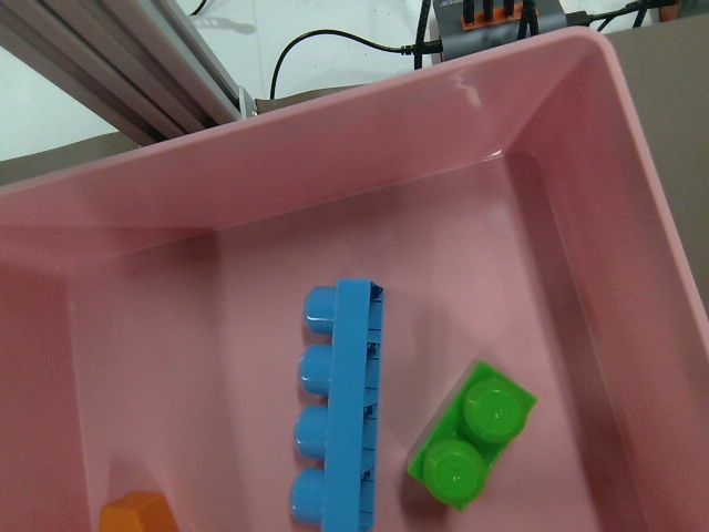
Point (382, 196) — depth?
30.7cm.
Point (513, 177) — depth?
29.7cm.
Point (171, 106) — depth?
26.4cm.
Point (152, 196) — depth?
25.7cm.
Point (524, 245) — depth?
28.9cm.
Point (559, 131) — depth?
25.7cm.
